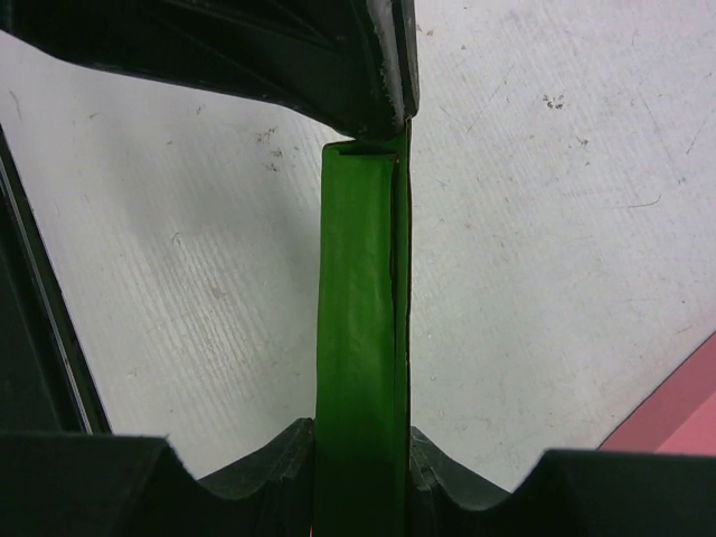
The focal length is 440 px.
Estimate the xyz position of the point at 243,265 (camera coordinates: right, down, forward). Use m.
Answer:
(-0.053, -0.001, 0.207)

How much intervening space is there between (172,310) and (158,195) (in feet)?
0.18

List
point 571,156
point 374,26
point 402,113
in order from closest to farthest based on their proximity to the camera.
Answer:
point 374,26 < point 402,113 < point 571,156

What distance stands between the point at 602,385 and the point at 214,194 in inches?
8.31

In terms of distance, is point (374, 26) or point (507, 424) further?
point (507, 424)

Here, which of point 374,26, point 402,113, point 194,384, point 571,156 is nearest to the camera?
point 374,26

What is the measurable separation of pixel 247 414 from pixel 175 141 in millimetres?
133

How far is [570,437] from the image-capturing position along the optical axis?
21.2 centimetres

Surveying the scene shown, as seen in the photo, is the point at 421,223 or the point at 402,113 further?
the point at 421,223

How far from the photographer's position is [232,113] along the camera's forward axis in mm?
214

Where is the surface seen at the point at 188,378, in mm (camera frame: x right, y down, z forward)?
(-76, 51, 200)

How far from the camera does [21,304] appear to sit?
197mm

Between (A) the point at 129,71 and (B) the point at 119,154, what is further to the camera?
(B) the point at 119,154

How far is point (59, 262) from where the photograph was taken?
0.656 ft

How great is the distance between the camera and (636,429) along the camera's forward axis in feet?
0.66

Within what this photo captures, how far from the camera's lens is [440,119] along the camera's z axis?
0.22 m

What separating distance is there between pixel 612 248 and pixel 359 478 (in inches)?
7.30

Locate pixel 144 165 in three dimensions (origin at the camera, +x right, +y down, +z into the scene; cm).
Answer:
(-10.0, -4.9, 20.8)

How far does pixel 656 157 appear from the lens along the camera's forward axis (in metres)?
0.23

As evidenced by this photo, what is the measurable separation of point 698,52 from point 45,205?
0.35m

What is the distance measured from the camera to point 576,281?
220 millimetres

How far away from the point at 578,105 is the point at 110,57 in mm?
226

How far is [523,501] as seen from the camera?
0.140 feet
